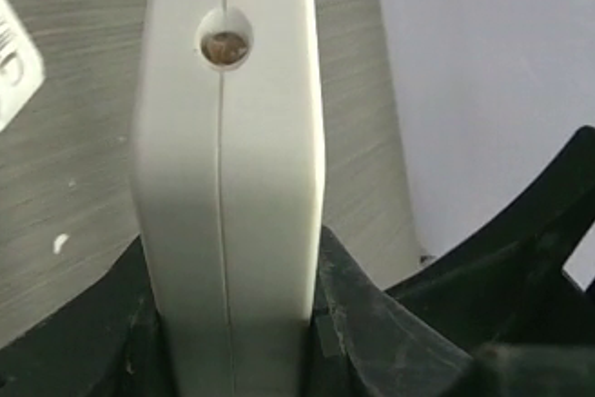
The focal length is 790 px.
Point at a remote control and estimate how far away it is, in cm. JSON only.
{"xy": [229, 122], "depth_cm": 8.1}
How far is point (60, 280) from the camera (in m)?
0.340
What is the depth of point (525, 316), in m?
0.275
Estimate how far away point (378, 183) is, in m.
0.725
